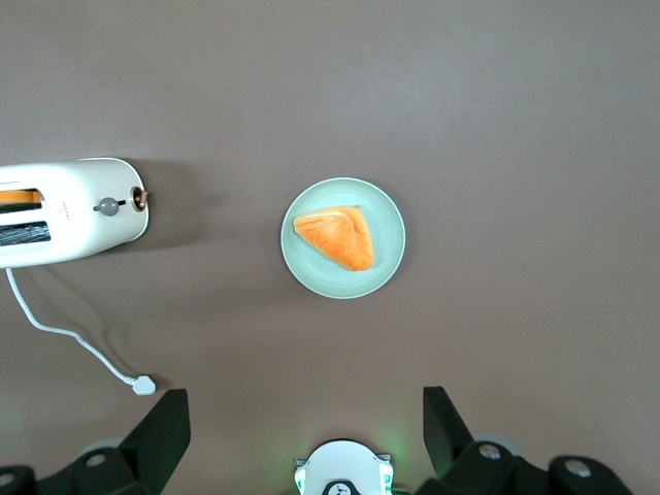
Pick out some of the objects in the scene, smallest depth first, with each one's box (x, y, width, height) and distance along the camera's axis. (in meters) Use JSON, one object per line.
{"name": "orange bread slice", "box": [0, 190, 40, 14], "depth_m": 0.486}
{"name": "white toaster", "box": [0, 158, 148, 110], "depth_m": 0.496}
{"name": "orange bread slice", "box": [294, 206, 80, 65], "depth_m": 0.613}
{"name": "light green plate", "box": [280, 177, 125, 122], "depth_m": 0.661}

